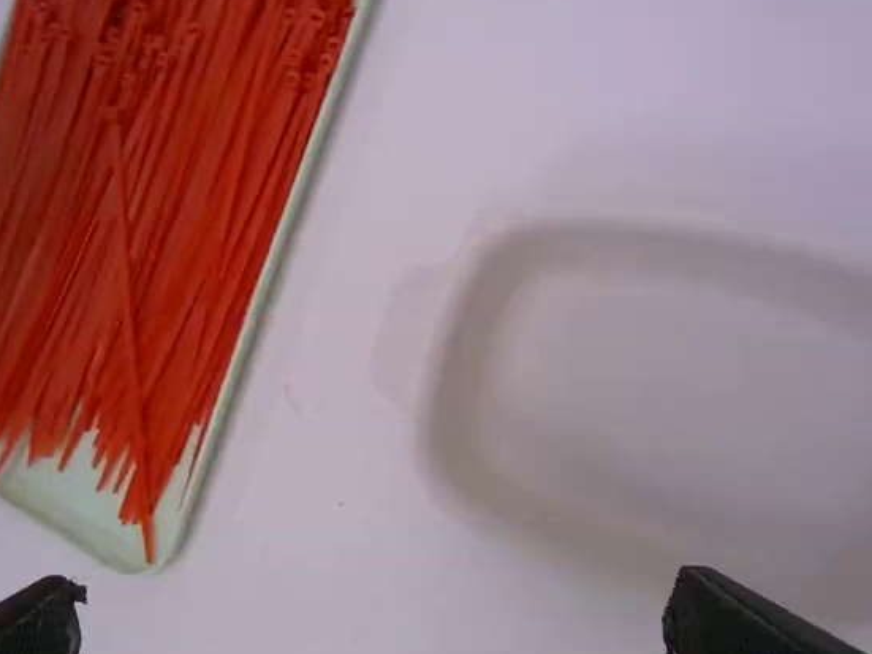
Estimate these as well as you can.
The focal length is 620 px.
Would nudging the camera rightward bring the pale green tray at pixel (70, 507) closer to the middle of the view?
=> No
If the robot turns its camera a little to the right, does the white dish at pixel (640, 388) move toward the middle of the view?
=> Yes
If the camera had to face away from the white dish at pixel (640, 388), which way would it rotate, left or right?
=> Left
